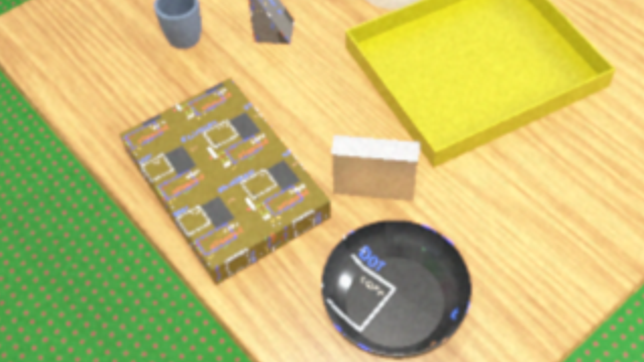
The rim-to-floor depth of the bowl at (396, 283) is 4 cm.
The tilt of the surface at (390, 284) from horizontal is 0 deg.
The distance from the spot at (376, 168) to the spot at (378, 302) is 13 cm.
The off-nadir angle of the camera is 34 deg.
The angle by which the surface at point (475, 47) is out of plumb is 90 deg.
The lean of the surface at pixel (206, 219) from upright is 90 deg.
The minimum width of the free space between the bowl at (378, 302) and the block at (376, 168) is 5 cm.
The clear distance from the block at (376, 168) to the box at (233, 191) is 2 cm.
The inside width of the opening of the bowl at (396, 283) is 14 cm.
